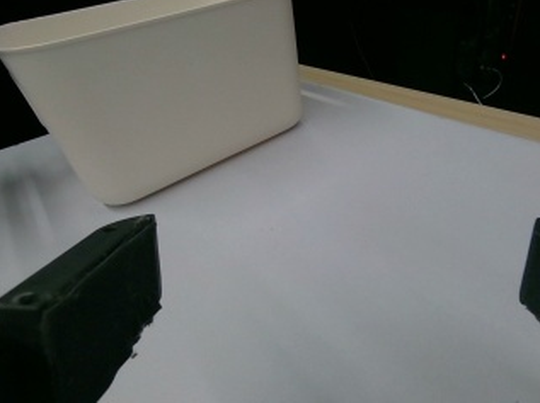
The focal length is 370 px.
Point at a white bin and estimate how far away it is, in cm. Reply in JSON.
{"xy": [155, 75], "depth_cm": 29.9}
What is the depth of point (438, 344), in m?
0.19
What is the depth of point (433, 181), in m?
0.31
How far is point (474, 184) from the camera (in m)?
0.30
